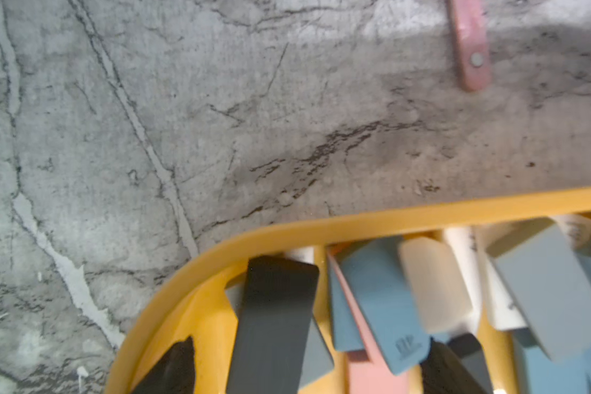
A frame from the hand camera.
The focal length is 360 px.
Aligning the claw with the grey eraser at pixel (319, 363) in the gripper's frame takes 0.2 inches to the right and 1.1 inches down.
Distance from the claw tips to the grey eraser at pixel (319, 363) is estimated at 1.4 inches.
